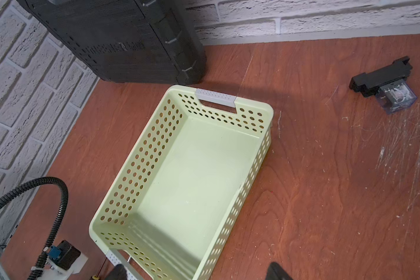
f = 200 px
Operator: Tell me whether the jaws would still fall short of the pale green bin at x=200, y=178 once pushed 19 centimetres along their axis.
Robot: Yes
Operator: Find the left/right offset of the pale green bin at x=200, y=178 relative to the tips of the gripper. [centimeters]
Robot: Right by 1.1 centimetres
